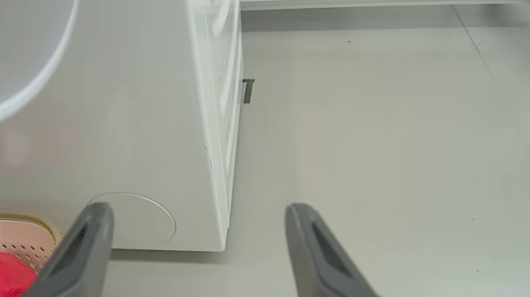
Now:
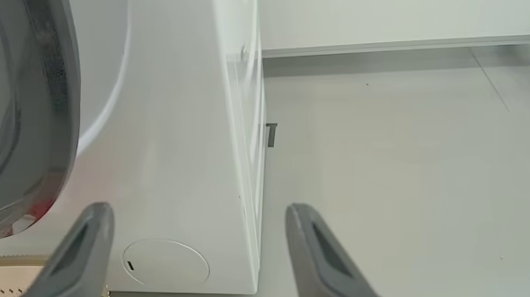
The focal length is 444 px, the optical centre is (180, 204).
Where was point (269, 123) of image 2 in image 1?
[246, 79]
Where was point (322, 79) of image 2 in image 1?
[302, 34]
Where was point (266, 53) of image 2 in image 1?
[244, 5]
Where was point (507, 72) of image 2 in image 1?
[491, 32]
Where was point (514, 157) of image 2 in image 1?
[492, 119]
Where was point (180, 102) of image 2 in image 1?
[140, 39]
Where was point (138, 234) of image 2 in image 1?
[100, 187]
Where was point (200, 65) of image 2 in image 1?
out of view
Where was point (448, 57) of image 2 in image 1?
[432, 16]
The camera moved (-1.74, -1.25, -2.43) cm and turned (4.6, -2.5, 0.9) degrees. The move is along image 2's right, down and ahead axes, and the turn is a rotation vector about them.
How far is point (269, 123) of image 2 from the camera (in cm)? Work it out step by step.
Same point in image 1: (246, 79)
Lens distortion: small
With the camera's turn undone = (246, 79) rotated by (-4.6, 2.5, -0.9) degrees = (263, 115)
Disparity in y = 115 − 123 = -8 px, too small to triangulate
Depth ≈ 90.9 cm
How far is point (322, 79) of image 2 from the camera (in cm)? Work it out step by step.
Same point in image 1: (302, 34)
Lens distortion: small
With the camera's turn undone = (302, 34) rotated by (-4.6, 2.5, -0.9) degrees = (317, 70)
Disparity in y = 70 − 79 = -9 px, too small to triangulate
Depth ≈ 100.7 cm
